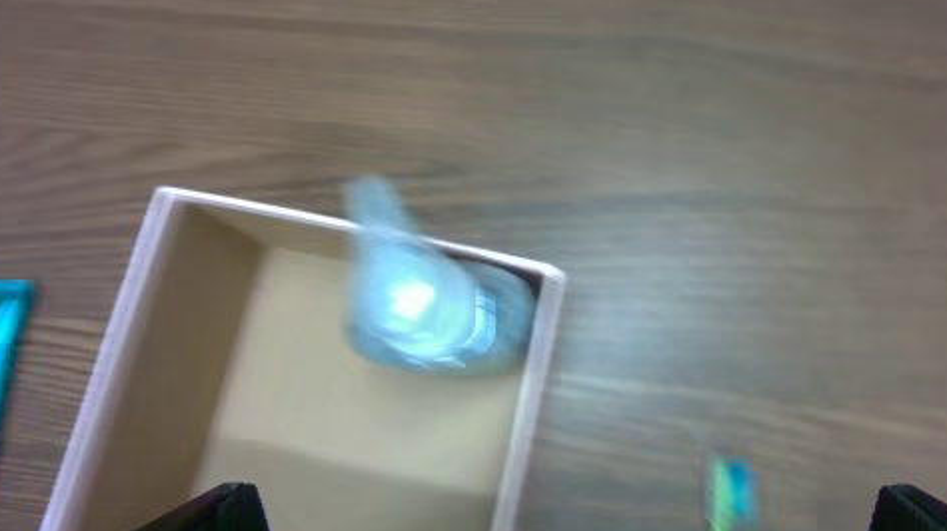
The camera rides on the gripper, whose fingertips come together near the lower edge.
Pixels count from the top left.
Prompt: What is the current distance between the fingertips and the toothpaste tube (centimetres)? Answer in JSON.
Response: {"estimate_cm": 43.6}

